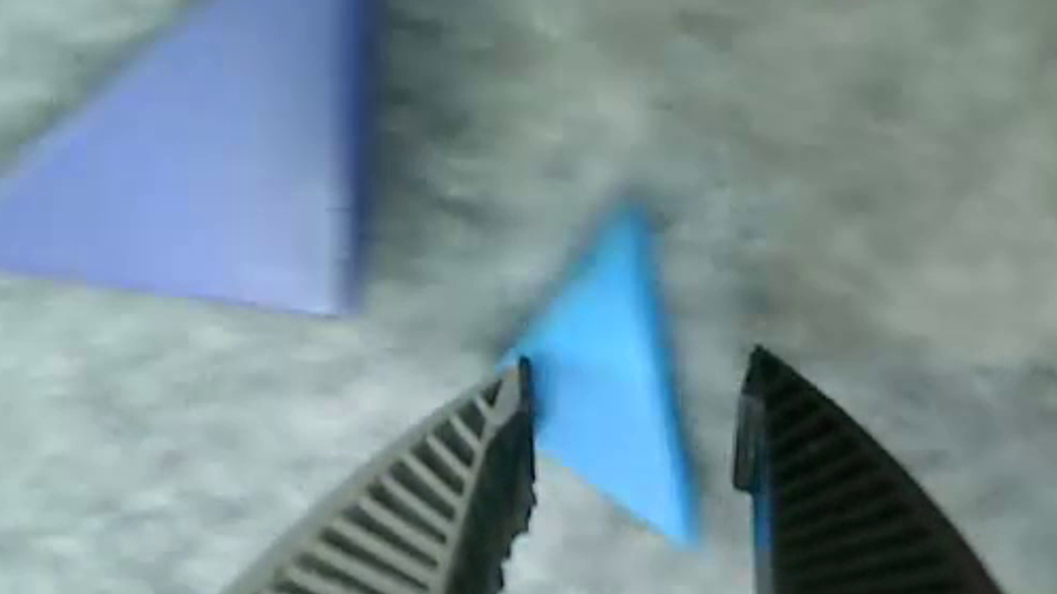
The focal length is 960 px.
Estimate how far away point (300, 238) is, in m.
0.105
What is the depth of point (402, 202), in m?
0.111
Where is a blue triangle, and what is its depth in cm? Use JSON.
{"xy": [599, 353], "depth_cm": 11.8}
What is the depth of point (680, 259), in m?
0.116
